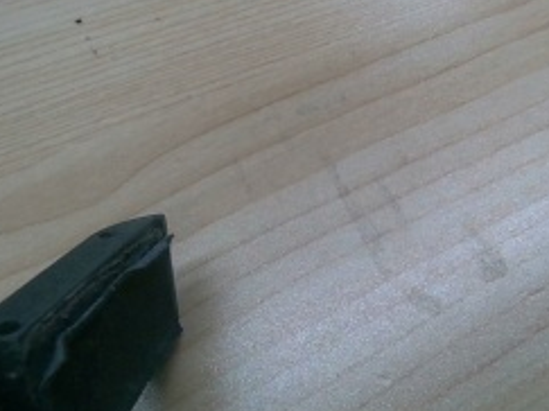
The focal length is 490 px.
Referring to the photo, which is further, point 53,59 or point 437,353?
point 53,59

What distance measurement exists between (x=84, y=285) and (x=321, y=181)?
58mm

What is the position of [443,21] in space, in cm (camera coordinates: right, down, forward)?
(4.6, -5.1, 12.9)

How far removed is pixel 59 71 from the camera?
0.139 metres

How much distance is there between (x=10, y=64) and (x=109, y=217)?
58mm

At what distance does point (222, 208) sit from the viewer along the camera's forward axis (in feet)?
0.371

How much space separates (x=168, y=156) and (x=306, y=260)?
0.043 metres

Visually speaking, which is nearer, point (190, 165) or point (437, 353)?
point (437, 353)

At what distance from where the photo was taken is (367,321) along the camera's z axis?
9.7cm

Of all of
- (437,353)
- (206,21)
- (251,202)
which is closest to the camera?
(437,353)

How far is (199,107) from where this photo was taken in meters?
0.127

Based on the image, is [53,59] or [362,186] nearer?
[362,186]

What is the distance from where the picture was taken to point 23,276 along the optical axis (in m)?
0.114

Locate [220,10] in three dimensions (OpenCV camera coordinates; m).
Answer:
(-0.015, -0.055, 0.141)

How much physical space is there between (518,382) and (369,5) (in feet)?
0.340

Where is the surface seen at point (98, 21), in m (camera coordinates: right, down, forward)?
(-0.048, -0.051, 0.145)

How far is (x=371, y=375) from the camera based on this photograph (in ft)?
0.303

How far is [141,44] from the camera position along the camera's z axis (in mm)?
139

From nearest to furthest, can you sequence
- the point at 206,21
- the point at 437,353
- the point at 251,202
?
the point at 437,353 < the point at 251,202 < the point at 206,21

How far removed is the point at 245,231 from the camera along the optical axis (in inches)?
4.33

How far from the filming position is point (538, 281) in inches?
3.72
